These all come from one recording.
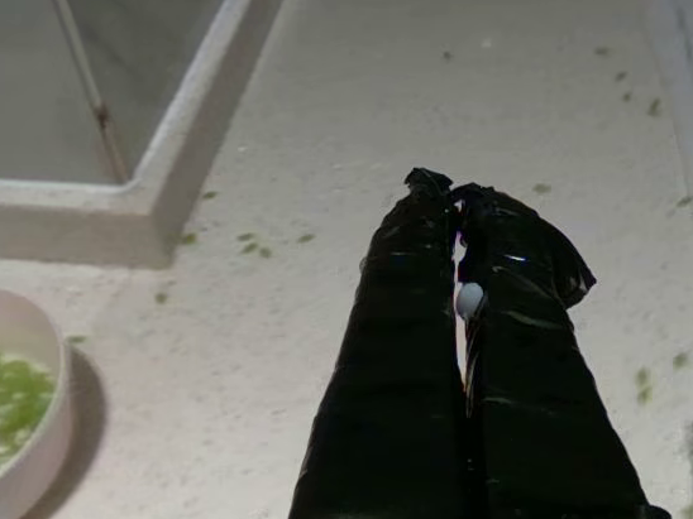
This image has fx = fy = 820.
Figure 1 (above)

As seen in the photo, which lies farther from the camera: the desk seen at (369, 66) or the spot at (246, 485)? Of the desk seen at (369, 66) and the spot at (246, 485), the one sitting further away is the desk seen at (369, 66).
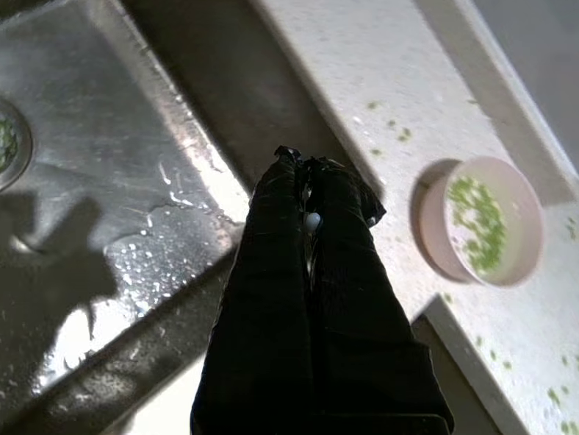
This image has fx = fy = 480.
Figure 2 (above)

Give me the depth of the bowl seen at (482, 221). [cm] The bowl seen at (482, 221) appears at a camera distance of 47.6 centimetres.
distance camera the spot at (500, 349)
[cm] The camera sees the spot at (500, 349) at a depth of 48.0 centimetres.
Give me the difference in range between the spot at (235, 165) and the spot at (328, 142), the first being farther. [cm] The additional distance from the camera to the spot at (235, 165), beyond the spot at (328, 142), is 14.5 centimetres.
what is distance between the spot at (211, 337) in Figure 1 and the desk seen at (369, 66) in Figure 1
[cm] The estimated distance from the desk seen at (369, 66) in Figure 1 to the spot at (211, 337) in Figure 1 is 23.7 centimetres.
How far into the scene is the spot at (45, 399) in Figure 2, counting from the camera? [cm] The camera is separated from the spot at (45, 399) in Figure 2 by 49.4 centimetres.
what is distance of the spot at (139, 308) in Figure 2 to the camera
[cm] The spot at (139, 308) in Figure 2 has a depth from the camera of 54.7 centimetres.
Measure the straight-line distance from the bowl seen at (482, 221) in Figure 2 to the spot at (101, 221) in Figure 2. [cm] The spot at (101, 221) in Figure 2 lies at a distance from the bowl seen at (482, 221) in Figure 2 of about 40.8 centimetres.
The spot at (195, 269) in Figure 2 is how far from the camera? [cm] The spot at (195, 269) in Figure 2 lies at roughly 58.0 centimetres from the camera.
